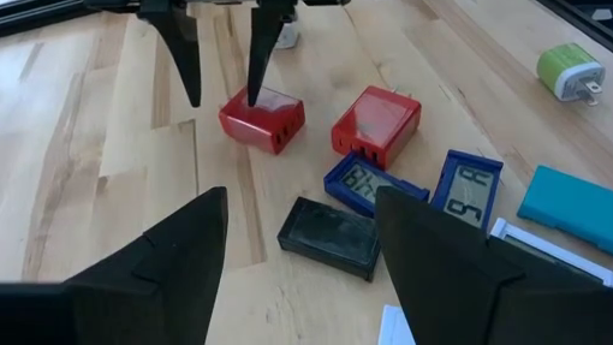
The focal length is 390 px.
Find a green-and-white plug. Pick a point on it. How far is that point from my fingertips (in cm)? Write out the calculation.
Where the fingertips would meet: pixel (305, 200), depth ≈ 11.0 cm
Green-and-white plug: pixel (570, 73), depth ≈ 28.3 cm
Ahead = object depth - fingertip depth = 28.3 - 11.0 = 17.3 cm
Right of the fingertips ≈ 21.1 cm
Down from the fingertips ≈ -6.2 cm
Straight-line distance = √(ahead² + right² + down²) = √(17.3² + 21.1² + (-6.2)²) = 28.0 cm
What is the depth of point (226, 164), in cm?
31.8
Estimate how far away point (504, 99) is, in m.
0.313
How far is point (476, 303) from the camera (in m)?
0.064
